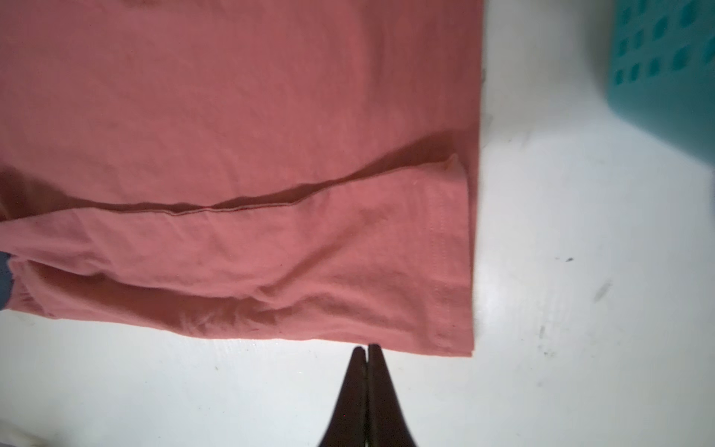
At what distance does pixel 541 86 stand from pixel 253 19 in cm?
16.5

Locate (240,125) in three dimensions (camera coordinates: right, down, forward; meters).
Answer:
(-0.085, -0.059, 0.169)

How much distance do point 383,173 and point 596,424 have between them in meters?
0.227

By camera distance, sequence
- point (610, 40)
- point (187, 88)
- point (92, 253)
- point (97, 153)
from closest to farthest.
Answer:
point (610, 40), point (187, 88), point (97, 153), point (92, 253)

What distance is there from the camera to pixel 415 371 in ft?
0.655

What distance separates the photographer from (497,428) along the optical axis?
199mm

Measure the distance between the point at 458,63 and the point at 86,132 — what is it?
0.919ft

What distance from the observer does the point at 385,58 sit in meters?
0.139

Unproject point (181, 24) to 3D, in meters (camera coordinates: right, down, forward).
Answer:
(-0.117, -0.115, 0.158)

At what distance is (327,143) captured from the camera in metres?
0.159

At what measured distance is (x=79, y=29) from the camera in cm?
17.4

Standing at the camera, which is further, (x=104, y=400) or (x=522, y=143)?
(x=104, y=400)

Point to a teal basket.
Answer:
(665, 69)

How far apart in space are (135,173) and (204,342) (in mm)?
157

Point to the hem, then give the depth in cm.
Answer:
(456, 271), 16.6 cm

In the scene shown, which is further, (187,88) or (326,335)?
(326,335)

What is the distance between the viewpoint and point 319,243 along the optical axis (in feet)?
0.594

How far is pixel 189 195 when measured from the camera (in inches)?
7.67

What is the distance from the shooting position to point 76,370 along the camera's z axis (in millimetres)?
315
